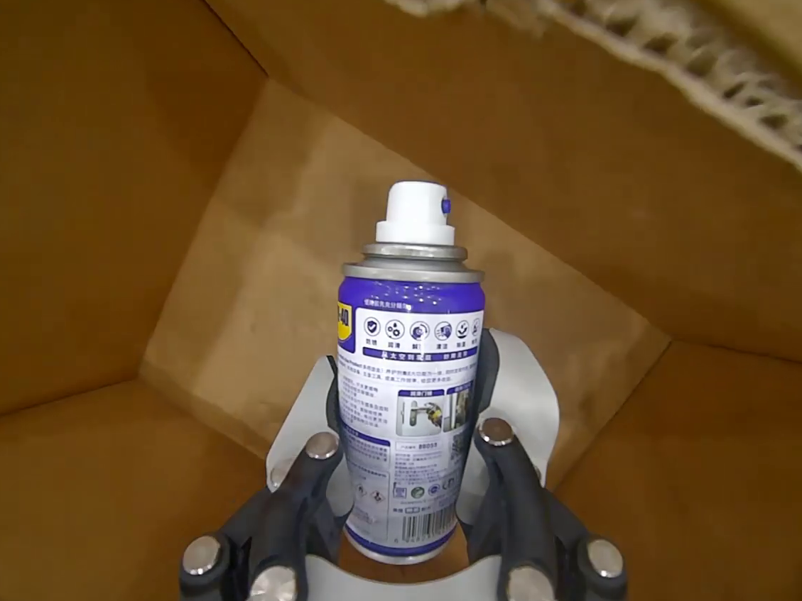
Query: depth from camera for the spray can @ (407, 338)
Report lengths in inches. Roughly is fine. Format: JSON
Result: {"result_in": 4}
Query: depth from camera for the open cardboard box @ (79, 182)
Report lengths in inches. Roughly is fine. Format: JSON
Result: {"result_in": 6}
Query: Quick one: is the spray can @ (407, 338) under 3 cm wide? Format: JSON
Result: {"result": false}
